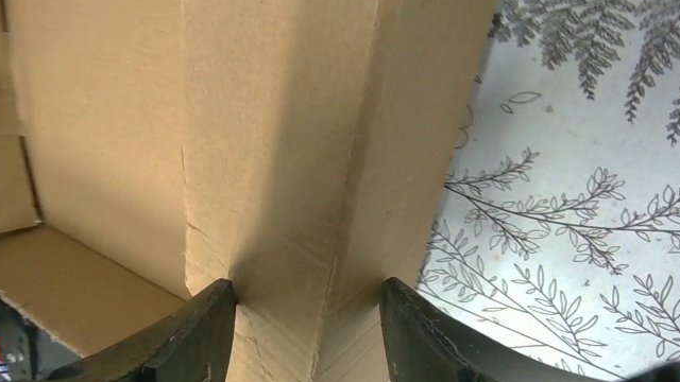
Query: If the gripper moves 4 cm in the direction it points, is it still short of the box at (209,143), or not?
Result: no
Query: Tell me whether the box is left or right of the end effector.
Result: Left!
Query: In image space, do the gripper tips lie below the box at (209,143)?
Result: Yes
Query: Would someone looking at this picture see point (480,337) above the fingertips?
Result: No
